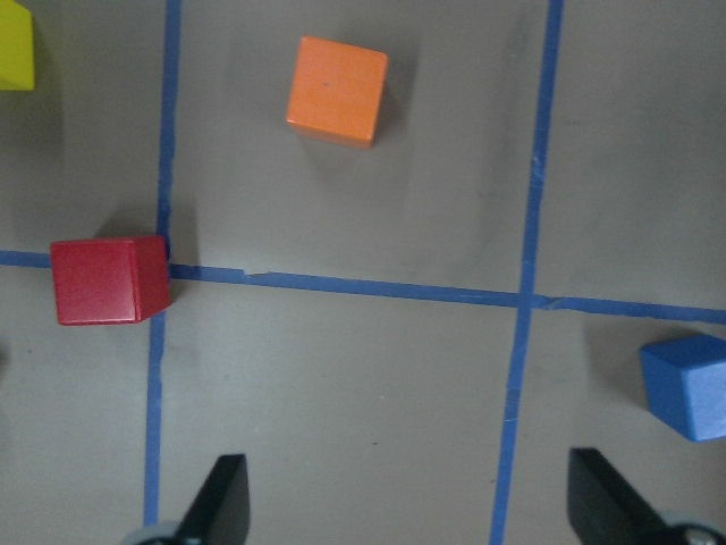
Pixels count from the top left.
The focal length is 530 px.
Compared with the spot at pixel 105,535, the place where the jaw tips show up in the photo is higher.
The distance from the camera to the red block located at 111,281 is 29.6 cm.
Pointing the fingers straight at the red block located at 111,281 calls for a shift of 15.5 cm to the left and 3.8 cm up.
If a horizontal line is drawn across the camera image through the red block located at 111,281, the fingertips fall below it.
